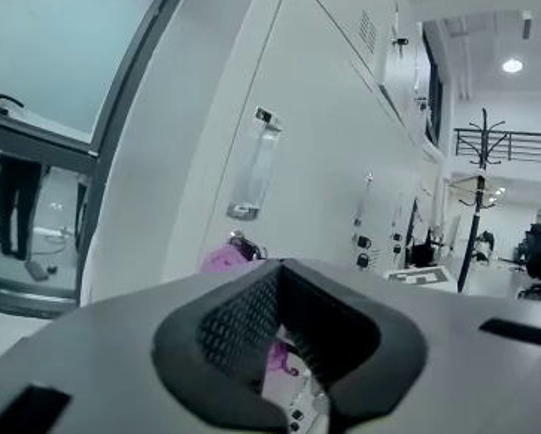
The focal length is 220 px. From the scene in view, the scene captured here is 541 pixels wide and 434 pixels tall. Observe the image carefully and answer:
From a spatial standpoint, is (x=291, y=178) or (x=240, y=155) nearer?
(x=240, y=155)

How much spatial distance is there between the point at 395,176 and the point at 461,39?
5870 mm

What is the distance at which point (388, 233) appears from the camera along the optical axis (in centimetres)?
64.1

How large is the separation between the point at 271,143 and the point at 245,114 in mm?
45

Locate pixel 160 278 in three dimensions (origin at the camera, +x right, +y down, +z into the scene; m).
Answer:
(-0.091, 0.054, 0.186)

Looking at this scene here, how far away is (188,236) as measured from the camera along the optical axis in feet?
0.618

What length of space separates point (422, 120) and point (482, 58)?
6.381m

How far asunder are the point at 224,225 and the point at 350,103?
0.271 m

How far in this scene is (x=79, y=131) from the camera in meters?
0.653

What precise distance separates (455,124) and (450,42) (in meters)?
2.675

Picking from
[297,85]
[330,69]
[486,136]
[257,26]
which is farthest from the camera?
[486,136]

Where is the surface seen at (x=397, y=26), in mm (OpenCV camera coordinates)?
(331, -466, 385)

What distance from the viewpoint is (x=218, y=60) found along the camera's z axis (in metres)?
0.168

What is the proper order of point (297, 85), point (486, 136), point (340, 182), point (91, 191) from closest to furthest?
point (297, 85), point (340, 182), point (91, 191), point (486, 136)

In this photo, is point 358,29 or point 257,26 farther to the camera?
point 358,29

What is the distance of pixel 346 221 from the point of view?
1.310ft

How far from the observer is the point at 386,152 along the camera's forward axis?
0.476 m

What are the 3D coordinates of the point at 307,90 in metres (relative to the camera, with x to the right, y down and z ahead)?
(0.044, -0.148, 0.234)

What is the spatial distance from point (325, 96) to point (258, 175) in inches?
5.90

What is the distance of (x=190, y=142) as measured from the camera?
0.580ft

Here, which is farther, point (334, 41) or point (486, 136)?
point (486, 136)

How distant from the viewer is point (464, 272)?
1.391 metres

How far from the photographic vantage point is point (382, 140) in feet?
1.434
